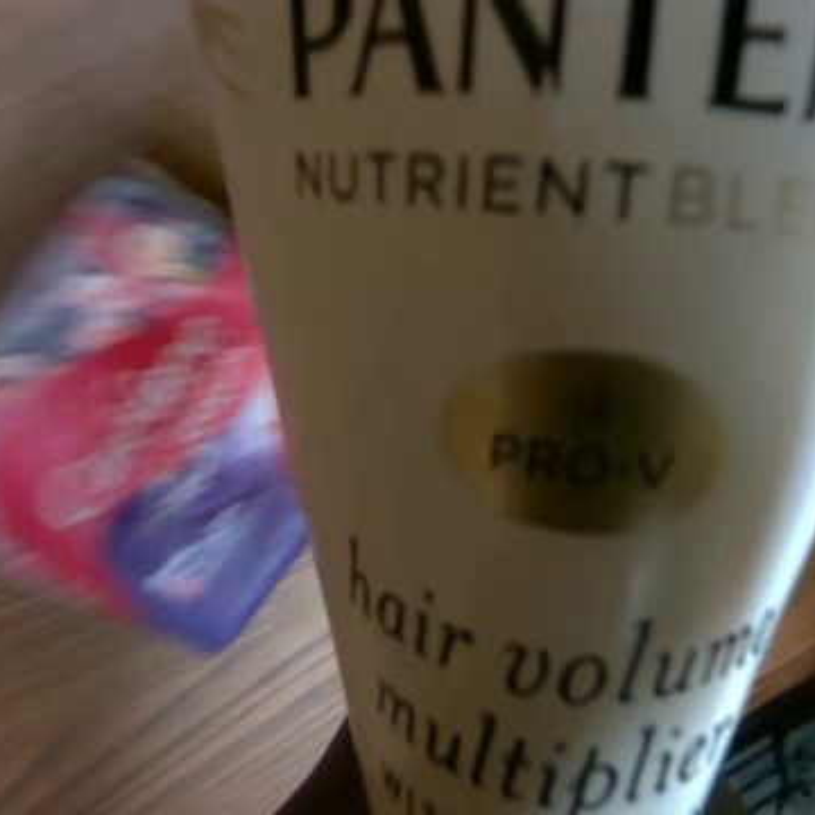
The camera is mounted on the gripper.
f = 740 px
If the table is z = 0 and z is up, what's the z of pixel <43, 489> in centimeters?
5.8
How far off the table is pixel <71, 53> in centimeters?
0.0
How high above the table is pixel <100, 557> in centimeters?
5.9
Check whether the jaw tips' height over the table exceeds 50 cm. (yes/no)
No
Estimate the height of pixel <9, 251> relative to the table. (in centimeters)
0.0
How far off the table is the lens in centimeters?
29.8
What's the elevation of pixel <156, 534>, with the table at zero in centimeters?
6.0
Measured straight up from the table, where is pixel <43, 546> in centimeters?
5.7
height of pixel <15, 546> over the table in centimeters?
5.6
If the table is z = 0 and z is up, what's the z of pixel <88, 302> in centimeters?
5.7
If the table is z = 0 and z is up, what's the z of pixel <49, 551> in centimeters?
5.7
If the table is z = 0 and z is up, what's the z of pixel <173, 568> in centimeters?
5.9
